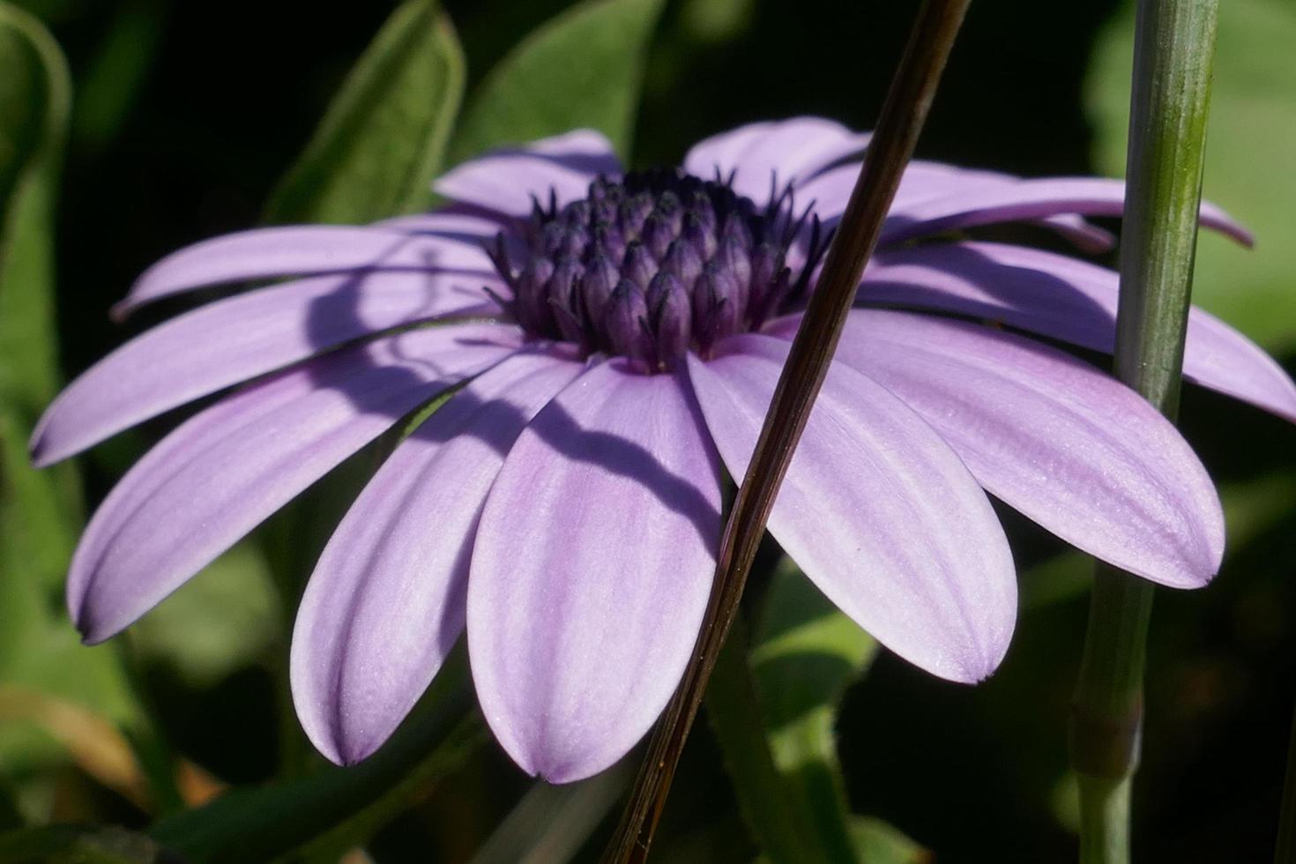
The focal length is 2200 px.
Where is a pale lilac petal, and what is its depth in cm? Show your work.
Position in the image: (242, 348)
Edge pixels: (32, 438), (502, 283)
Size in pixels = sqrt((502 - 32)**2 + (438 - 283)**2) = 495 px
True size ~ 2.2 cm
Distance from the camera = focal length * true size / size in pixels = 2200 * 2.2 / 495 = 9.8 cm
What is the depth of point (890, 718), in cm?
15.2
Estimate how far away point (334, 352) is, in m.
0.10
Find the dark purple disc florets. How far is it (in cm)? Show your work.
Position in the image: (656, 265)
Edge pixels: (506, 279), (822, 250)
Size in pixels = sqrt((822 - 506)**2 + (279 - 250)**2) = 317 px
True size ~ 1.5 cm
Distance from the camera = focal length * true size / size in pixels = 2200 * 1.5 / 317 = 10.4 cm
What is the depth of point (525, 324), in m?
0.10
